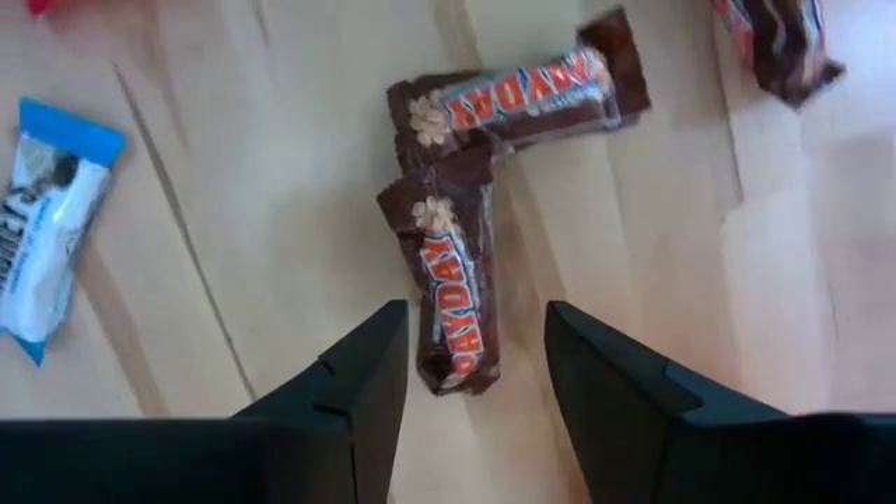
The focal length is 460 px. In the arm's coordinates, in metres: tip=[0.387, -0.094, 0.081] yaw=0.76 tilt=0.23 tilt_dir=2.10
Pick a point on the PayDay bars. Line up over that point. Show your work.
PayDay bars: at (455, 286)
Where the gripper would land: (468, 282)
Error right in the image ≈ -0.004 m
Error up in the image ≈ -0.002 m
Image right, in the arm's axes = (cos(yaw), sin(yaw)) = (cos(0.76), sin(0.76)) = (0.725, 0.689)
Image up, in the arm's axes = (-sin(yaw), cos(yaw)) = (-0.689, 0.725)
Move = error right × image right + error up × image up = -0.004 × (0.725, 0.689) + (-0.002) × (-0.689, 0.725) = (-0.002, -0.004) m
Target = tip + move = (0.387, -0.094) + (-0.002, -0.004) = (0.385, -0.098) m
Length of the move = √((-0.002)² + (-0.004)²) = 0.004 m
Lined up already (within 0.02 m)? 0.004 < 0.02, so yes
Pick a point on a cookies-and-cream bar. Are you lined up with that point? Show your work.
Cookies-and-cream bar: at (39, 230)
Where the gripper would land: (468, 282)
Error right in the image ≈ -0.152 m
Error up in the image ≈ 0.017 m
Image right, in the arm's axes = (cos(yaw), sin(yaw)) = (cos(0.76), sin(0.76)) = (0.725, 0.689)
Image up, in the arm's axes = (-sin(yaw), cos(yaw)) = (-0.689, 0.725)
Move = error right × image right + error up × image up = -0.152 × (0.725, 0.689) + 0.017 × (-0.689, 0.725) = (-0.122, -0.092) m
Target = tip + move = (0.387, -0.094) + (-0.122, -0.092) = (0.265, -0.186) m
Length of the move = √((-0.122)² + (-0.092)²) = 0.153 m
Lined up (within 0.02 m)? 0.153 ≥ 0.02, so no
